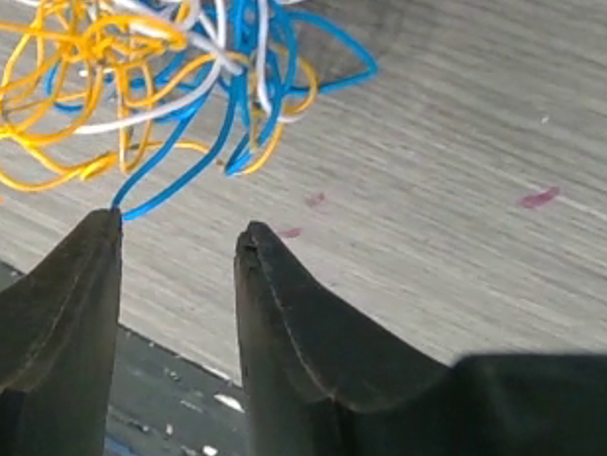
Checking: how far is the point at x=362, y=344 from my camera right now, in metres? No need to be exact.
The camera's distance to the point at x=362, y=344 comes out to 0.09 meters.
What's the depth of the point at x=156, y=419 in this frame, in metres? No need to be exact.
The depth of the point at x=156, y=419 is 0.30 meters.
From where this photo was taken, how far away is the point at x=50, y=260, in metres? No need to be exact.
The distance between the lens and the point at x=50, y=260 is 0.11 meters.
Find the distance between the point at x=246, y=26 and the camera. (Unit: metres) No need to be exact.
The photo places the point at x=246, y=26 at a depth of 0.20 meters.
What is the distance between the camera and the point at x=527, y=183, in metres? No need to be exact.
The z-distance from the camera to the point at x=527, y=183 is 0.21 meters.
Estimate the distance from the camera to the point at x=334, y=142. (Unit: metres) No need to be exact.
Measured from the camera, the point at x=334, y=142 is 0.22 meters away.
